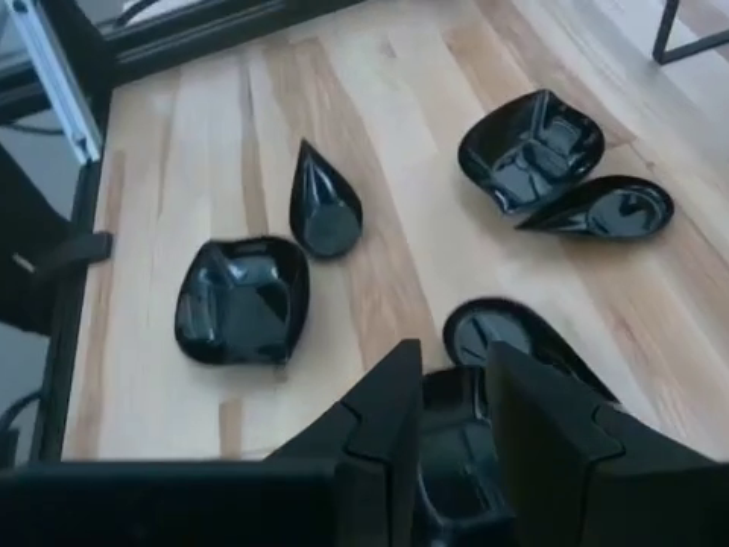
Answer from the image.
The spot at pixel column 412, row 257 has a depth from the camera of 12.5 inches.
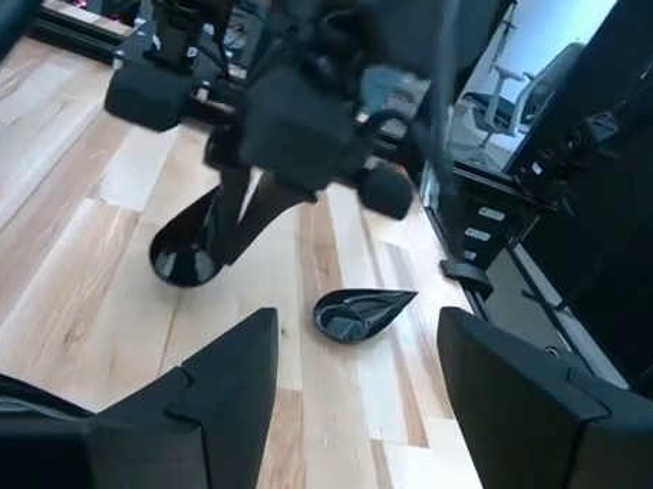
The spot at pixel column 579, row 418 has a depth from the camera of 2.3 inches.
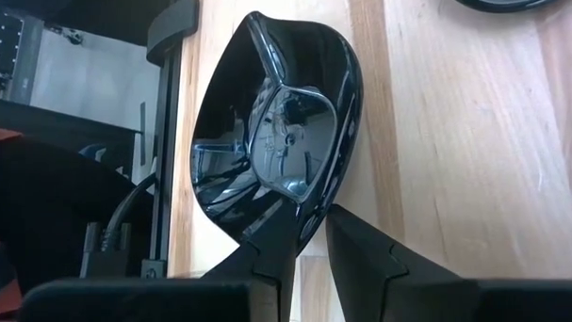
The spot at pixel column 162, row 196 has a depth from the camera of 8.0 inches.
